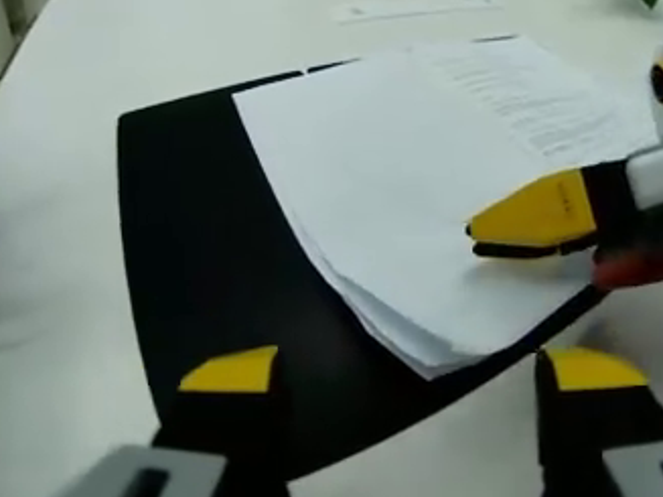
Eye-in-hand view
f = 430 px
Operator: Need depth of the spot at pixel (201, 165) from the camera. In centimeters, please. Tell me briefly.
Robot: Around 30.7 cm.
Operator: the depth at the spot at pixel (169, 90) (centimeters)? Tell me briefly.
Robot: Roughly 37.4 cm.
Operator: Say which is more distant from the camera: the spot at pixel (406, 317) or the spot at pixel (161, 63). Tell me briefly.
Robot: The spot at pixel (161, 63), by depth.
